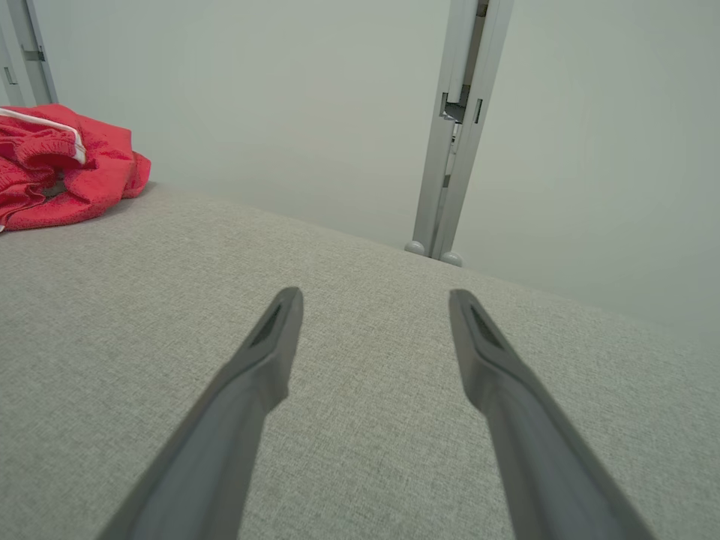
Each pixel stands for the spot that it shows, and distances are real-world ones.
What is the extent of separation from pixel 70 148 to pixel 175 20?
18.49 inches

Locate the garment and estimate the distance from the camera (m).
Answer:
(25,177), 0.373 m

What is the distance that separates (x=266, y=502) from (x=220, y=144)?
765mm

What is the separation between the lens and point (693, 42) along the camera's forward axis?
0.43 m

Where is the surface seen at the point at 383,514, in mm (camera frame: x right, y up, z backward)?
(11, -112, -167)

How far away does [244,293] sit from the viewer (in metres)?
0.29

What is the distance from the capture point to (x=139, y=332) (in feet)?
0.82

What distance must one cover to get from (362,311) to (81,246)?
27.1cm

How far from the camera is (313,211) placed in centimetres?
76.7

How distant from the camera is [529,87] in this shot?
523 millimetres

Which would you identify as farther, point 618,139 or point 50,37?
point 50,37

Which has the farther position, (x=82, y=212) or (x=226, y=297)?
(x=82, y=212)

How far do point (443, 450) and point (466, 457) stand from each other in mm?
12

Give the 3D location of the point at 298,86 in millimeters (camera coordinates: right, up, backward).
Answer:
(-109, 329, -659)

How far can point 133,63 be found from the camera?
77.9 cm

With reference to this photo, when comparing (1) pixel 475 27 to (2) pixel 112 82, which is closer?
(1) pixel 475 27

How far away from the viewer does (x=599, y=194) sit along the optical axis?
54.6 centimetres

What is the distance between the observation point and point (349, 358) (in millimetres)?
245
